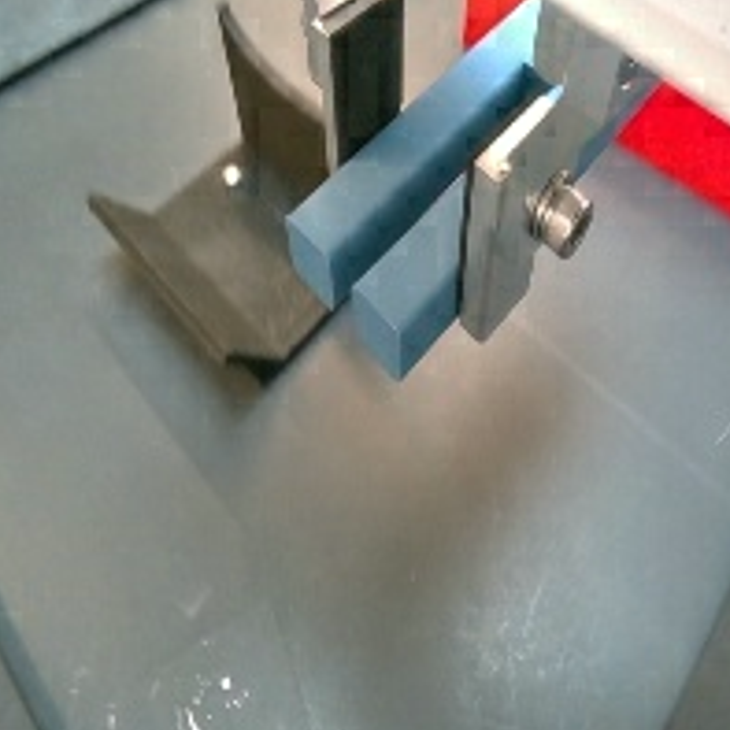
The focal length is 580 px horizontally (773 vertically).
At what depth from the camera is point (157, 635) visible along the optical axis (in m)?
0.246

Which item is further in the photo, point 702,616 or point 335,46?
point 702,616

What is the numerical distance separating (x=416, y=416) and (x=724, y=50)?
0.229m

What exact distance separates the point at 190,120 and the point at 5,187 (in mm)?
119

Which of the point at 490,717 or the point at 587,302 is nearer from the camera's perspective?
the point at 490,717

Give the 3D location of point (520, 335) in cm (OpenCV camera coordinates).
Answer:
(8.3, -1.2, 30.2)

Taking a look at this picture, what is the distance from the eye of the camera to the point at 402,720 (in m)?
0.225

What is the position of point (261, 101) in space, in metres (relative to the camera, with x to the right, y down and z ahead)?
(-0.059, -0.114, 0.333)

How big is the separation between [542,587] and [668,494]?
2.76 inches

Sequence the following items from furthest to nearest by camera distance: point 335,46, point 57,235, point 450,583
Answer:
1. point 57,235
2. point 450,583
3. point 335,46

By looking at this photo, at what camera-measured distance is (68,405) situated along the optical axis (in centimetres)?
30.0

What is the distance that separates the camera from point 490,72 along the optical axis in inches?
5.91

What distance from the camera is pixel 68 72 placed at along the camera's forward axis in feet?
1.414

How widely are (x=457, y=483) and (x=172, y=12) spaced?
0.372 metres

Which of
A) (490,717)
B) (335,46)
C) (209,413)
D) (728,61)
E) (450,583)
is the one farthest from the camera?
(209,413)

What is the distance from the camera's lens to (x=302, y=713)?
229 mm

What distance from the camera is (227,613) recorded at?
24.8 centimetres

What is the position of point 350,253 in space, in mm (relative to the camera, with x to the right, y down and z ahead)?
(-3, -19, 130)

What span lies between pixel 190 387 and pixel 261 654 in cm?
11.0

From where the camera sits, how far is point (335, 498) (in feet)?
0.880

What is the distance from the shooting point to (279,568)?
255 millimetres

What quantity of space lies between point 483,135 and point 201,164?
0.273 meters

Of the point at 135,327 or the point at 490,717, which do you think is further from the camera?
the point at 135,327
